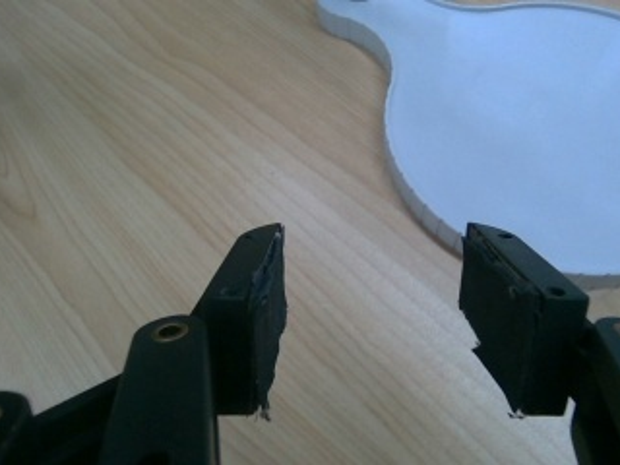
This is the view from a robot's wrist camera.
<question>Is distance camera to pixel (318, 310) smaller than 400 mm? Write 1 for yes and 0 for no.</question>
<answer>1</answer>
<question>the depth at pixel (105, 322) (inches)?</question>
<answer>about 7.9 in</answer>
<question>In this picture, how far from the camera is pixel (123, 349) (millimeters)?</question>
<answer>about 194 mm</answer>
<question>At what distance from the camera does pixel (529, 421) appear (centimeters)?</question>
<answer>about 15.5 cm</answer>
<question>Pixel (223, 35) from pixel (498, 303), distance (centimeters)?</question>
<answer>about 26.3 cm</answer>
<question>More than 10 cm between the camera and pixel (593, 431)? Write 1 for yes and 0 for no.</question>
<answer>0</answer>
